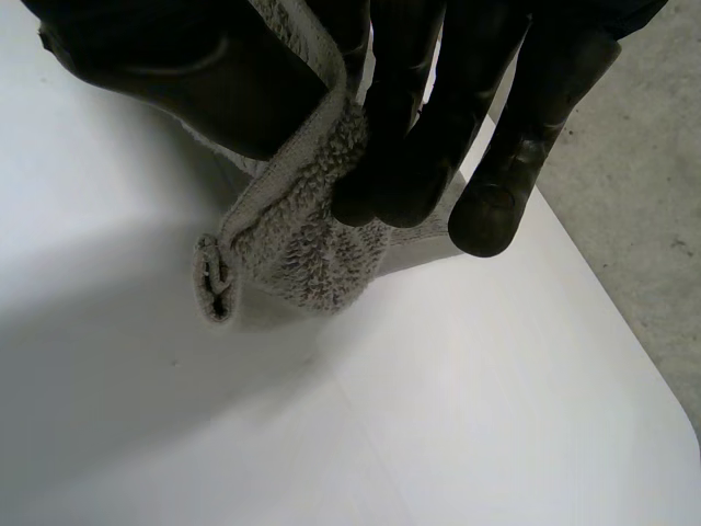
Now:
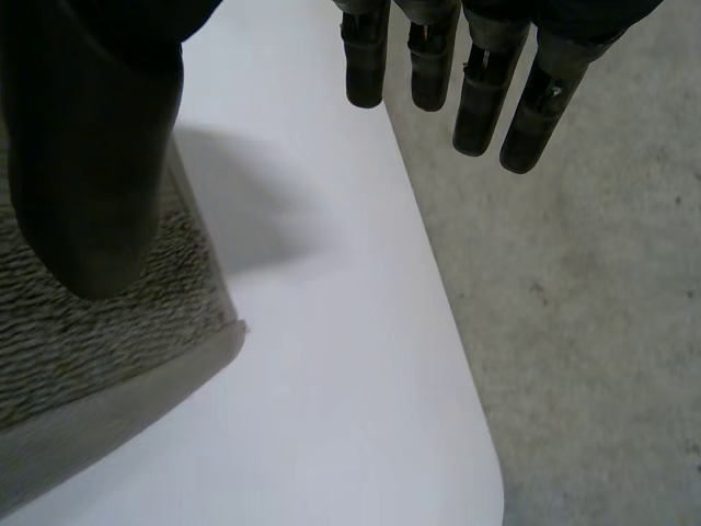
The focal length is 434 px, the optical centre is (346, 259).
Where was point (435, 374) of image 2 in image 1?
[599, 332]
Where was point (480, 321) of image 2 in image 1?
[629, 284]
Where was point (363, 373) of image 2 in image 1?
[545, 332]
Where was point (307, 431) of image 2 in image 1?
[523, 367]
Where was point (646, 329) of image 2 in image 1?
out of view
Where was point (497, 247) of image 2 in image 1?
[629, 216]
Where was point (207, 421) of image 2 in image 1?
[474, 358]
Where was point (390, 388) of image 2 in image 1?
[567, 342]
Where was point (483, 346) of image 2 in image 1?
[638, 306]
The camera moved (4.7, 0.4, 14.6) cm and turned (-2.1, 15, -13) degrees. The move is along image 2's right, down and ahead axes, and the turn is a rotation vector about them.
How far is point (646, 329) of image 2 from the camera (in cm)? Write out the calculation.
In image 1: out of view, so can't triangulate
Depth ≈ 46.6 cm
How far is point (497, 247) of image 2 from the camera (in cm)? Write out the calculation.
In image 1: (629, 216)
Lens distortion: small
Without the rotation = (629, 216) rotated by (2.1, -15, 13) degrees = (493, 251)
Disparity in x = 493 - 497 = -4 px, too small to triangulate
Depth ≈ 52.0 cm
